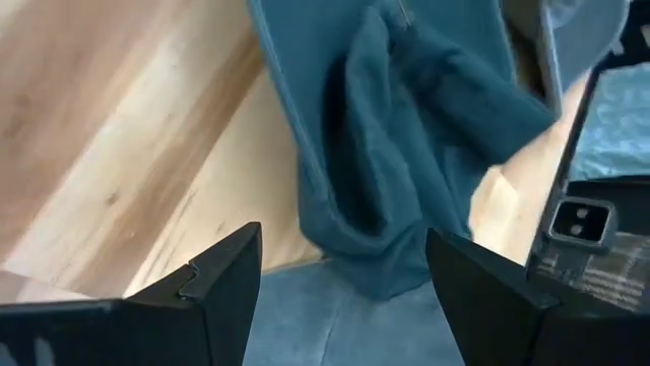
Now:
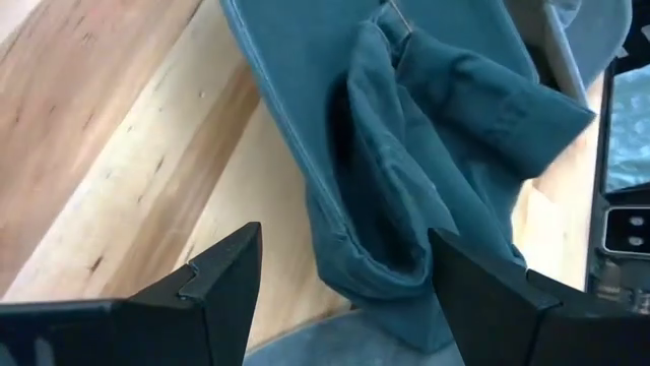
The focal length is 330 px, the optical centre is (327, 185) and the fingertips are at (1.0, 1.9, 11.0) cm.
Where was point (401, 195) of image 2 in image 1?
[377, 177]
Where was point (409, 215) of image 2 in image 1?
[381, 193]
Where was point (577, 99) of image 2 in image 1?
[554, 97]
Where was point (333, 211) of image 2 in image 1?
[320, 182]
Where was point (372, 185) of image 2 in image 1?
[354, 161]
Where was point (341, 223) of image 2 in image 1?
[325, 191]
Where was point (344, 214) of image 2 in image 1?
[327, 182]
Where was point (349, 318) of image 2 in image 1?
[319, 266]
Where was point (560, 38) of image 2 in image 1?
[548, 38]
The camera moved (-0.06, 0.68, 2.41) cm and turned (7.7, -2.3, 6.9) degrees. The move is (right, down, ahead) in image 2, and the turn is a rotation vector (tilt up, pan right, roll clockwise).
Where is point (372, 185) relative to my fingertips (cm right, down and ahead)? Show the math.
Match in image 1: (354, 161)
Lens distortion: small
Corrected for the turn = (354, 161) rotated by (-7.7, 2.3, -6.9) degrees = (367, 201)
Disparity in y = 201 - 185 = 16 px
Pixels from centre = 201 - 185 = 16 px
Depth = (focal length · move down - pixels from centre · move ahead) / disparity = (330 · 0.68 - 16 · 2.41) / 16 = (224.4 - 38.56) / 16 = 185.84 / 16 = 11.6 cm
Right of the camera = (x - centre x) · depth / focal length = (372 - 327) · 11.6 / 330 = 1.6 cm
Down from the camera = (y - centre y) · depth / focal length = (185 - 185) · 11.6 / 330 = 0.0 cm
From the fingertips = (right, down, depth) - fingertips = (1.6, 0.0, 11.6) - (1.0, 1.9, 11.0) = (0.6, -1.9, 0.6) cm
Between the fingers? maybe
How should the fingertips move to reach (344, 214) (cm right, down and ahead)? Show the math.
Match in image 1: (327, 182)
Lens distortion: small
Corrected for the turn = (327, 182) rotated by (-7.7, 2.3, -6.9) degrees = (343, 226)
Disparity in y = 226 - 214 = 12 px
Pixels from centre = 226 - 185 = 41 px
Depth = (focal length · move down - pixels from centre · move ahead) / disparity = (330 · 0.68 - 41 · 2.41) / 12 = (224.4 - 98.81) / 12 = 125.59 / 12 = 10.5 cm
Right of the camera = (x - centre x) · depth / focal length = (344 - 327) · 10.5 / 330 = 0.5 cm
Down from the camera = (y - centre y) · depth / focal length = (214 - 185) · 10.5 / 330 = 0.9 cm
From the fingertips = (right, down, depth) - fingertips = (0.5, 0.9, 10.5) - (1.0, 1.9, 11.0) = (-0.5, -1.0, -0.5) cm
Between the fingers? maybe
